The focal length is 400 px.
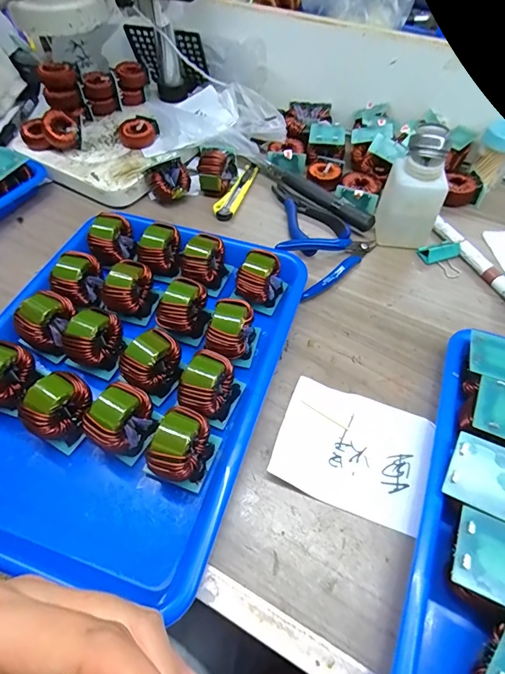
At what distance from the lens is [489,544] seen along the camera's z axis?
9.21 inches

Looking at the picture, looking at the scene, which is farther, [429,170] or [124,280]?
[429,170]

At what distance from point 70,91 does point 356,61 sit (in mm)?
384

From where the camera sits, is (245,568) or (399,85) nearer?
(245,568)

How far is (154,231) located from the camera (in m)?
0.393

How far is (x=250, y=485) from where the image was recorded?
0.301 metres

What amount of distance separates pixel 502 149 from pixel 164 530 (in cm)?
55.5

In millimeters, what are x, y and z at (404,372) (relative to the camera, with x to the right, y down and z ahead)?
(139, 33, 362)

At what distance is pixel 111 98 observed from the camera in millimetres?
569

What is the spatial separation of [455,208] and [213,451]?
42.7 centimetres

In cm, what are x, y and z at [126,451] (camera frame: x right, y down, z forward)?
(-9.6, 8.7, 30.0)

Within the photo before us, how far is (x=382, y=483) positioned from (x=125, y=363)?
0.718ft

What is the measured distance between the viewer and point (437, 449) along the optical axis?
291 mm

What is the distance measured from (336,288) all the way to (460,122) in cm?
30.5

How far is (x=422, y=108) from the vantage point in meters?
0.527

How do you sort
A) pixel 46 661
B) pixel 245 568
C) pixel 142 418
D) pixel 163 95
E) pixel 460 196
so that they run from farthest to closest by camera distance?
pixel 163 95, pixel 460 196, pixel 142 418, pixel 245 568, pixel 46 661

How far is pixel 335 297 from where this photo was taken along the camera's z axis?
16.44 inches

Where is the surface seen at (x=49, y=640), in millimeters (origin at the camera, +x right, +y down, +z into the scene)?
(-57, 85, 111)

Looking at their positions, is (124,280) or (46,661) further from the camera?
(124,280)

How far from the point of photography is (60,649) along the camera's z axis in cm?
10.9

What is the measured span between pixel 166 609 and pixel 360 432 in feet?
0.613

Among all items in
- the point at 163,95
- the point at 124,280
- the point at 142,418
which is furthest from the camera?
the point at 163,95

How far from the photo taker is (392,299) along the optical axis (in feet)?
1.361
